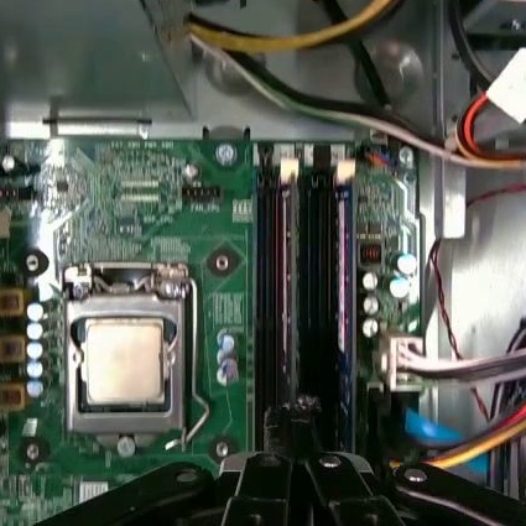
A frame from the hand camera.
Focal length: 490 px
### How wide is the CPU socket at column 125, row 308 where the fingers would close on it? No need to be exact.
2 in

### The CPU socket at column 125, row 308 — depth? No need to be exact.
7 in

